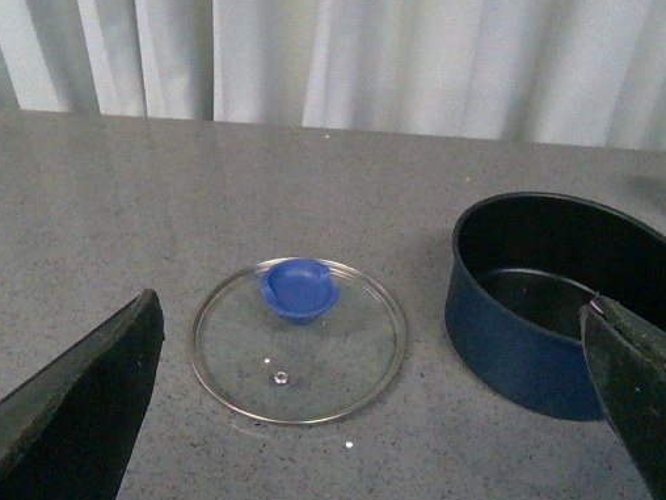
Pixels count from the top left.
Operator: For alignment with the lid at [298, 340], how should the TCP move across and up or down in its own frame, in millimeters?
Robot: To line the gripper up with the lid at [298, 340] in its own frame, it should move 25 mm left and 231 mm down.
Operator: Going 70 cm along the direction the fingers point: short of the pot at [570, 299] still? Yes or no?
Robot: No.
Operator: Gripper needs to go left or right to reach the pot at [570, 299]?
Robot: The pot at [570, 299]? right.
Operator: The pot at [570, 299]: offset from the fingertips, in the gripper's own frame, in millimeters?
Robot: Move the gripper 210 mm right, 229 mm down and 270 mm forward.
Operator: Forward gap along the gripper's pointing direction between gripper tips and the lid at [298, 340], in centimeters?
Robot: Close to 22.6 cm.
